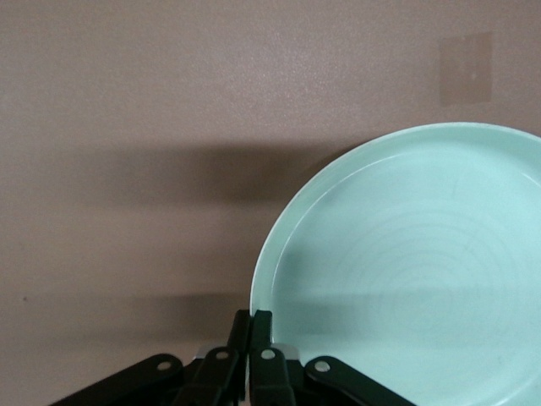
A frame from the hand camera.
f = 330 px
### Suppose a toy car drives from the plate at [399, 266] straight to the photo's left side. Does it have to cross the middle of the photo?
yes

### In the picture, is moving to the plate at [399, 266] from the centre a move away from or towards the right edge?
towards

